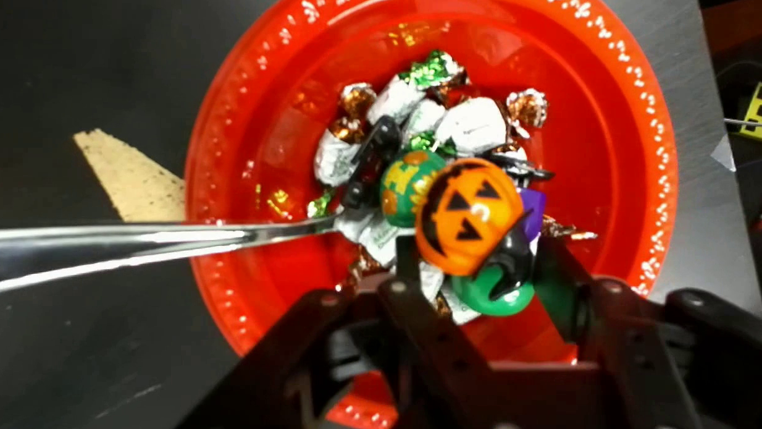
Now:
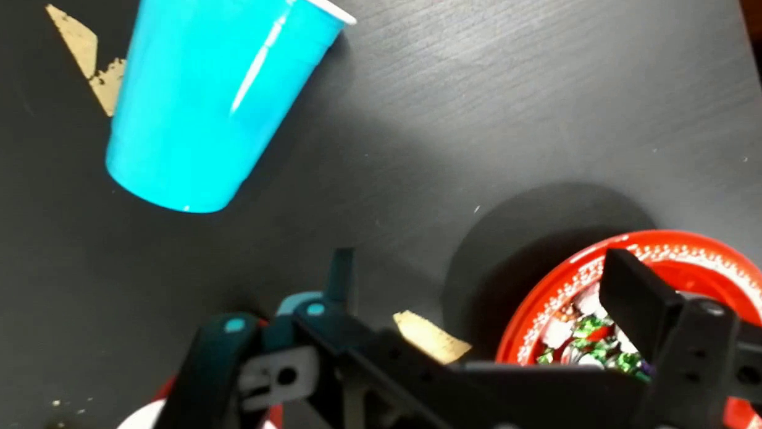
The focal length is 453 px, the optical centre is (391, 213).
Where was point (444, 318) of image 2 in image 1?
[164, 145]
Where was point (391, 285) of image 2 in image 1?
[63, 82]
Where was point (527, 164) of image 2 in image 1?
out of view
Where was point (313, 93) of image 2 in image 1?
out of view
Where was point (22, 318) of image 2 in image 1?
out of view
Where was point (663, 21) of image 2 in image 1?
out of view
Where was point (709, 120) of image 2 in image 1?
out of view
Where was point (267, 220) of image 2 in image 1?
out of view
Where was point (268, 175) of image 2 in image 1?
out of view
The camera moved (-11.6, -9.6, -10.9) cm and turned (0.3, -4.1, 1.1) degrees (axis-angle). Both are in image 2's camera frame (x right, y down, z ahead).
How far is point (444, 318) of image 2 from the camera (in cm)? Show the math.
Same point in image 1: (164, 145)
Lens distortion: small
With the camera's turn undone = (164, 145) rotated by (-0.3, 4.1, -1.1) degrees = (202, 153)
Disparity in x = 202 − 444 = -242 px
Pixels from centre = 202 − 391 = -189 px
Depth = (focal length × move right − pixels from centre × move ahead) / disparity = (453 × (-11.6) − (-189) × (-10.9)) / (-242) = (-5254.8 − 2060.1) / (-242) = -7314.9 / (-242) = 30.2 cm
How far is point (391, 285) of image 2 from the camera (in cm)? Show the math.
Same point in image 1: (63, 82)
Lens distortion: small
With the camera's turn undone = (63, 82) rotated by (-0.3, 4.1, -1.1) degrees = (108, 96)
Disparity in x = 108 − 391 = -283 px
Pixels from centre = 108 − 391 = -283 px
Depth = (focal length × move right − pixels from centre × move ahead) / disparity = (453 × (-11.6) − (-283) × (-10.9)) / (-283) = (-5254.8 − 3084.7) / (-283) = -8339.5 / (-283) = 29.5 cm
